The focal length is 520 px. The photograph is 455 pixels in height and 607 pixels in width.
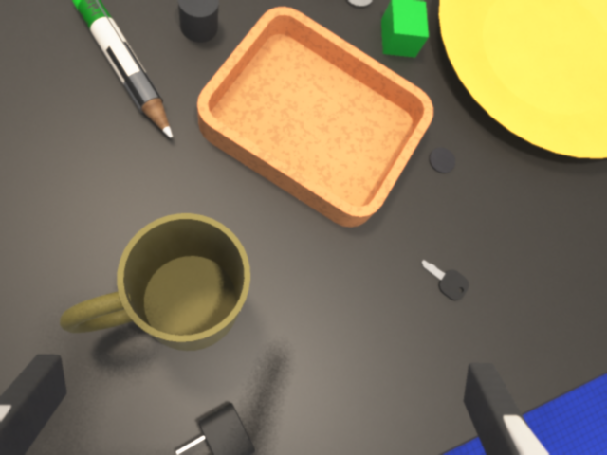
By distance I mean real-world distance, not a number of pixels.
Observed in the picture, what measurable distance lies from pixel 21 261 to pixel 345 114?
25.0cm

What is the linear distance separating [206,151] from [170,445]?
19.9cm

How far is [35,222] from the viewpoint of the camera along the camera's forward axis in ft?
1.123

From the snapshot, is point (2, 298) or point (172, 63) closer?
point (2, 298)

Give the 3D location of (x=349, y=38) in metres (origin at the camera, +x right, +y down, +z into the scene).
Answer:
(0.038, -0.155, 0.426)

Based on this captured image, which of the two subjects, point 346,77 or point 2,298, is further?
point 346,77

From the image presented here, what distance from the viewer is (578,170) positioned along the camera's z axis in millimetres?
429

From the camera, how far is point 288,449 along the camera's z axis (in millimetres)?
331

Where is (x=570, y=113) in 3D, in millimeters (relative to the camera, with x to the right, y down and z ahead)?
(226, -97, 439)

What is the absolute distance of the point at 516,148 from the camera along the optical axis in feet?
1.393

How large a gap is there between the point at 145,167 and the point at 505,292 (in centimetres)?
27.9

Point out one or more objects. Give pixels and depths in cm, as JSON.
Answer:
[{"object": "cylinder", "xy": [198, 19], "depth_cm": 37.5}, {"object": "tray", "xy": [314, 116], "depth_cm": 39.7}, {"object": "charger", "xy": [224, 433], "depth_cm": 30.6}, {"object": "mug", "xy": [174, 284], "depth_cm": 34.3}, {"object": "key", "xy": [449, 282], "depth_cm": 37.8}, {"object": "block", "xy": [404, 27], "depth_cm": 40.4}]

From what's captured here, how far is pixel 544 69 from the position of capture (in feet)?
1.467

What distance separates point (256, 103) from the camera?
0.391 metres

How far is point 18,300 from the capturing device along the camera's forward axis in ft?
1.074

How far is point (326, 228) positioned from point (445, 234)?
0.092 meters

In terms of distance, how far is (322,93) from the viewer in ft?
1.324

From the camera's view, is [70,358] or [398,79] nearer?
[70,358]
